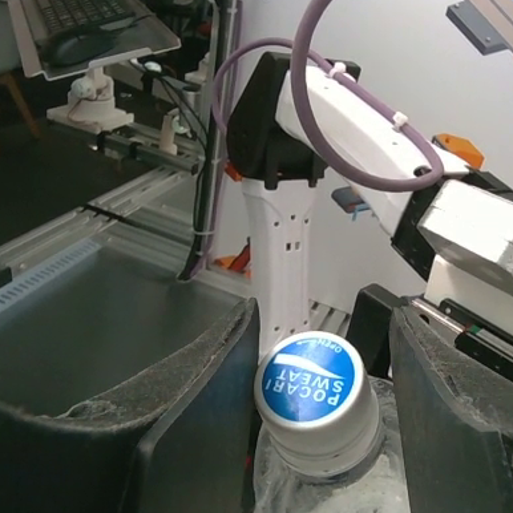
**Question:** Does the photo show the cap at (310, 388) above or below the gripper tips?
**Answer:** The cap at (310, 388) appears below the gripper tips in the photo.

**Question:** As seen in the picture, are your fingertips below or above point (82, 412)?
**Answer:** The fingertips appear above point (82, 412) in the picture.

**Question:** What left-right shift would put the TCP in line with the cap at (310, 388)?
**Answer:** To be in line with the cap at (310, 388), the fingertips should slide 0.3 cm to the left.

